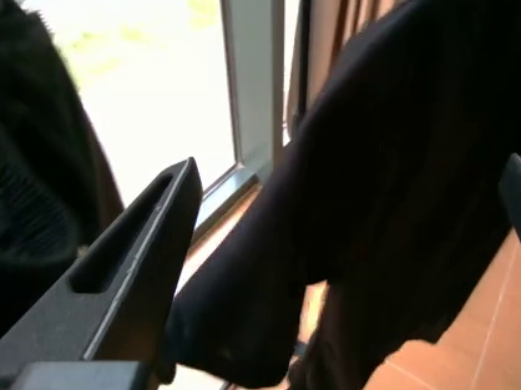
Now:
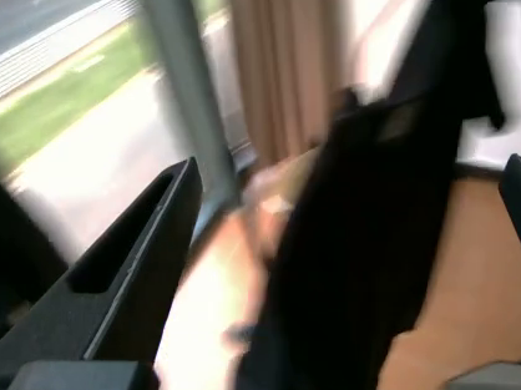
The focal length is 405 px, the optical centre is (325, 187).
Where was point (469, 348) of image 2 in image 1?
[478, 383]
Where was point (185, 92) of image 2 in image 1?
[248, 55]
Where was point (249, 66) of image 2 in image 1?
[317, 43]
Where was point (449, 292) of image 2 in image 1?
[468, 320]
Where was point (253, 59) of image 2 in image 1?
[323, 36]
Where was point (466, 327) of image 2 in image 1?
[479, 360]
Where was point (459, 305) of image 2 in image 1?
[475, 336]
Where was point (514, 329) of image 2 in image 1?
out of view
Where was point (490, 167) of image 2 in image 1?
out of view
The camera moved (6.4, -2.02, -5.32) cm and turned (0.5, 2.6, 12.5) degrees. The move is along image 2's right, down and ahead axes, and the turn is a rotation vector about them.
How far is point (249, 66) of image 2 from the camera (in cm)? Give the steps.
Match in image 1: (317, 43)
Lens distortion: small
With the camera's turn undone = (317, 43) rotated by (-0.5, -2.6, -12.5) degrees = (268, 54)
Parallax in x = 268 - 249 = 19 px
Pixels from centre = 268 - 325 = -57 px
Depth = (focal length × move right - pixels from centre × move ahead) / parallax = (405 × 6.4 - (-57) × (-5.32)) / 19 = (2592 - 303.24) / 19 = 2288.76 / 19 = 120.5 cm
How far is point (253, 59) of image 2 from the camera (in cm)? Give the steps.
Match in image 1: (323, 36)
Lens distortion: small
With the camera's turn undone = (323, 36) rotated by (-0.5, -2.6, -12.5) degrees = (273, 46)
Parallax in x = 273 - 253 = 20 px
Pixels from centre = 273 - 325 = -52 px
Depth = (focal length × move right - pixels from centre × move ahead) / parallax = (405 × 6.4 - (-52) × (-5.32)) / 20 = (2592 - 276.64) / 20 = 2315.36 / 20 = 115.8 cm
